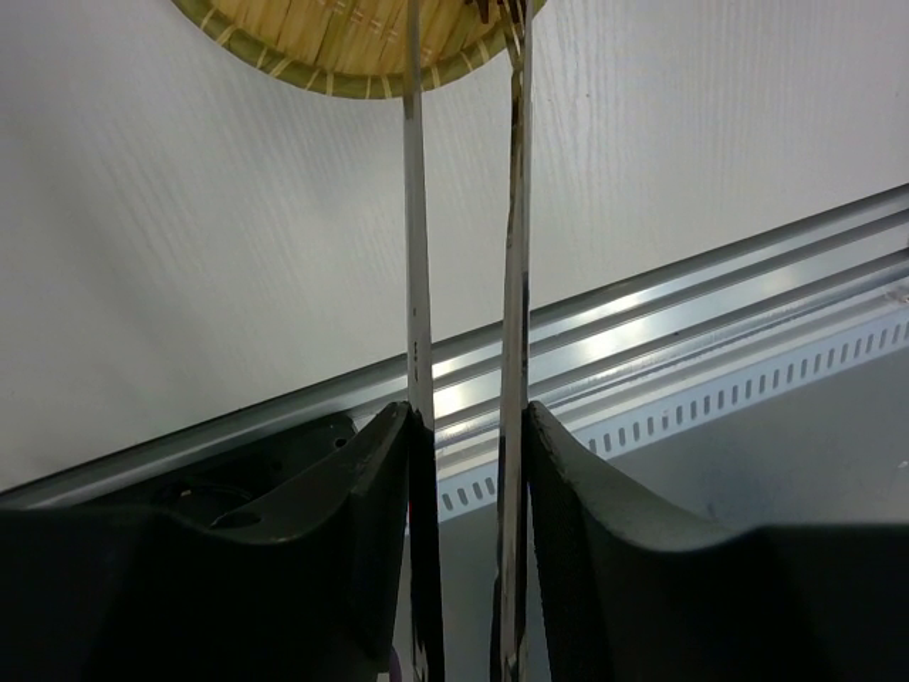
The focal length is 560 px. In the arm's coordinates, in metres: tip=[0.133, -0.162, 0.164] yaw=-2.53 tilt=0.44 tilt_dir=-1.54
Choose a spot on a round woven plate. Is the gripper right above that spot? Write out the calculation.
Round woven plate: pixel (338, 49)
Spot straight below the gripper: (392, 236)
Offset right in the image ≈ -0.019 m
Offset up in the image ≈ 0.085 m
Image right, in the arm's axes = (cos(yaw), sin(yaw)) = (cos(-2.53), sin(-2.53)) = (-0.819, -0.574)
Image up, in the arm's axes = (-sin(yaw), cos(yaw)) = (0.574, -0.819)
Move = offset right · image right + offset up · image up = -0.019 · (-0.819, -0.574) + 0.085 · (0.574, -0.819) = (0.064, -0.059) m
Goal = tip + move = (0.133, -0.162) + (0.064, -0.059) = (0.197, -0.221) m
Length of the move = √(0.064² + (-0.059)²) = 0.087 m
Lined up (within 0.02 m)? 0.087 ≥ 0.02, so no
